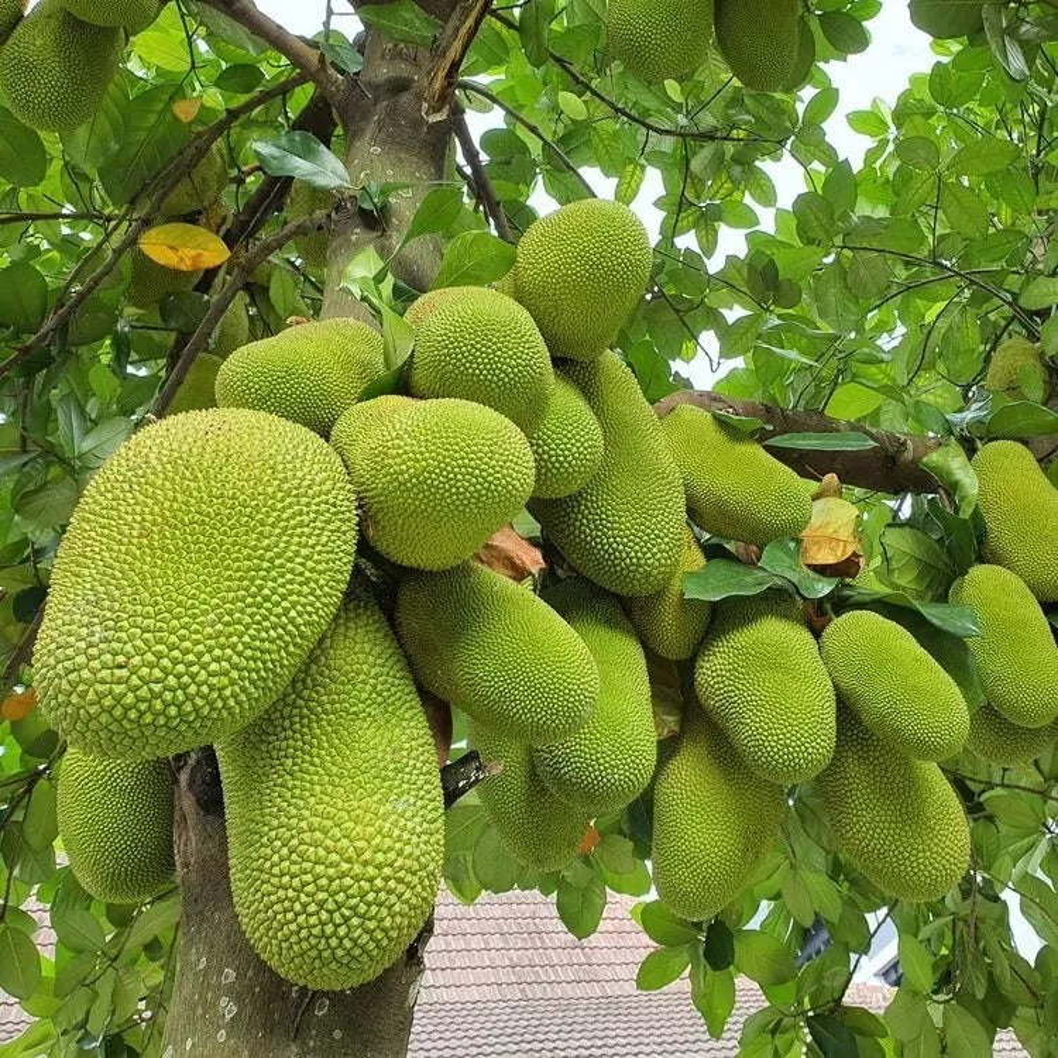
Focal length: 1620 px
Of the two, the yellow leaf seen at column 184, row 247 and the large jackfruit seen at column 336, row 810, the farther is the yellow leaf.
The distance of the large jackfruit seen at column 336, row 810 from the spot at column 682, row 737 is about 0.74 metres.
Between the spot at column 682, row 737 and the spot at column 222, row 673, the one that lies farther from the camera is the spot at column 682, row 737.
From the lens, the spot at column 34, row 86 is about 2.43 metres away.
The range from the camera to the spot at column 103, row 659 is 1.42 metres.
